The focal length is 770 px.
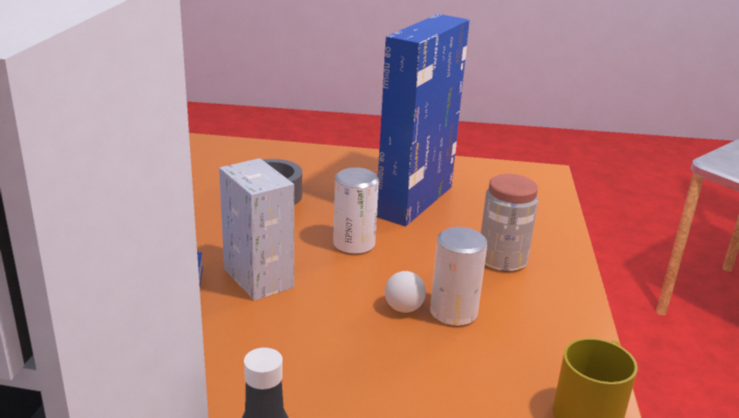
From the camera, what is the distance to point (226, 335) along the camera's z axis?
100.7 centimetres

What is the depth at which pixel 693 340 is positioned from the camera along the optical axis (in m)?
2.056

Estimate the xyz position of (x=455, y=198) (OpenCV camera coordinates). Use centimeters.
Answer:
(15.4, -2.0, 138.7)

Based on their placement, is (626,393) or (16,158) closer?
(16,158)

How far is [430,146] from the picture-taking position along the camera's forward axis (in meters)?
1.280

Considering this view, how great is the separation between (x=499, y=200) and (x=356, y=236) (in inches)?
8.76

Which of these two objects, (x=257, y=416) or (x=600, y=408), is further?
(x=600, y=408)

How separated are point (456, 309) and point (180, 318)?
1.749 ft

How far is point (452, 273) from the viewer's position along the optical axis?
1006mm

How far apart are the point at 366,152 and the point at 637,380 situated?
0.926m

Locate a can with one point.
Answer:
[457,276]

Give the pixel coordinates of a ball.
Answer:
[405,292]

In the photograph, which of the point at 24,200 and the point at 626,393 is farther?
the point at 626,393

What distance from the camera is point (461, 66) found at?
4.274ft

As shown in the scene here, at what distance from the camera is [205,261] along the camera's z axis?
1162 mm

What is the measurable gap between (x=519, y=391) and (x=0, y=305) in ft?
2.259

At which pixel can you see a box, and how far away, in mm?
(420,115), 1211 mm

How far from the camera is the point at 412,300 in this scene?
1.040 meters

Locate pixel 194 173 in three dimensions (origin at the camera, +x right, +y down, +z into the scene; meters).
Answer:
(-0.322, -0.065, 1.426)

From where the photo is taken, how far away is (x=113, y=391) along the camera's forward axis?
0.468m
